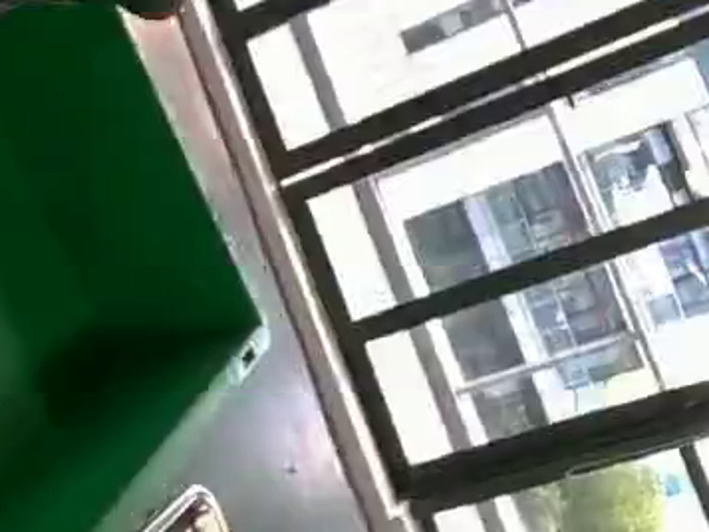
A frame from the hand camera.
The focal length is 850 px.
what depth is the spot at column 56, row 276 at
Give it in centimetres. Approx. 57.5cm.
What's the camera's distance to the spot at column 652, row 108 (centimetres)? Approx. 309.2cm.
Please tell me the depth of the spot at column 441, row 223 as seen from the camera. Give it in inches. Approx. 129.3in.
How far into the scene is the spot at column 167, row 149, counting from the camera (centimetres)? Approx. 55.9cm.
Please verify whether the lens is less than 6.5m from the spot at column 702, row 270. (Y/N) Y.
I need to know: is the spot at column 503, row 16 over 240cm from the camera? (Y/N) Y.
